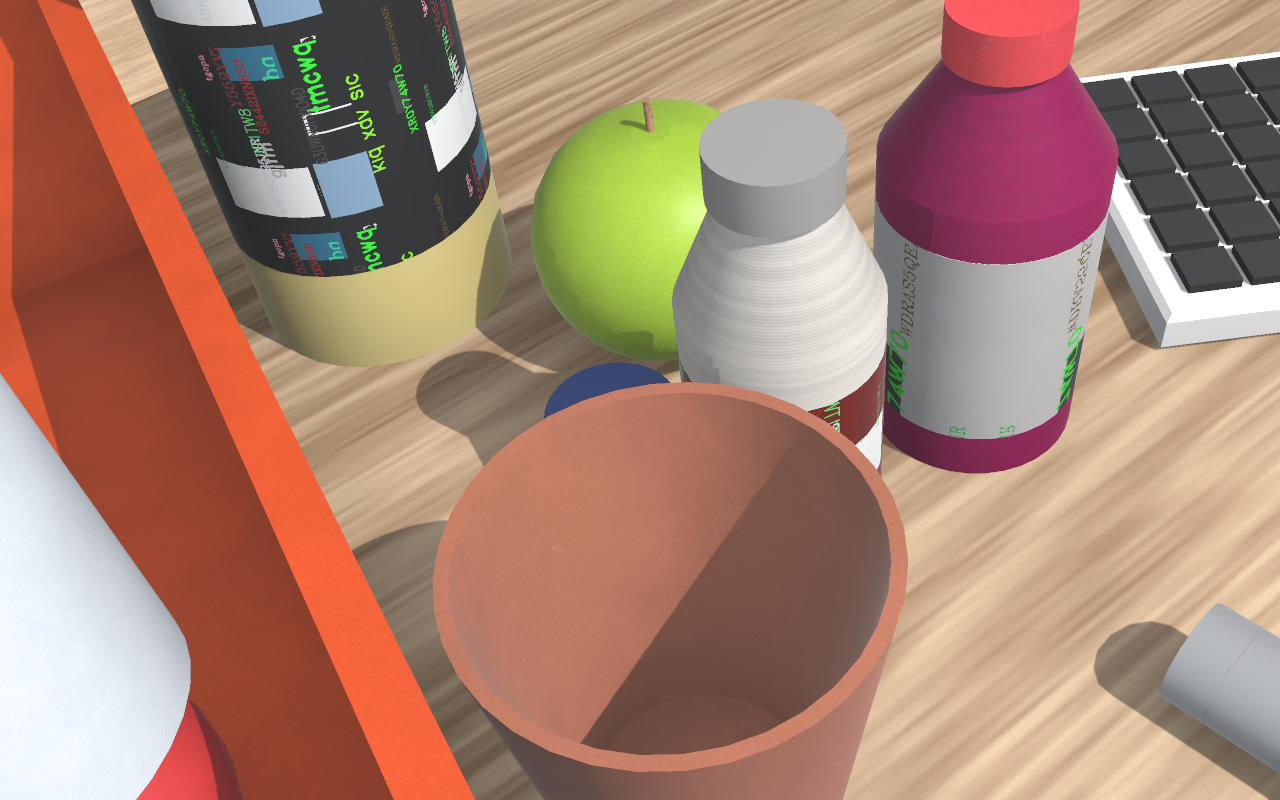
shallower of the point at (1,726) and the cup @ (675,597): The point at (1,726)
the point at (1047,182) depth: 305 millimeters
the bottle @ (990,237) depth value: 311 millimeters
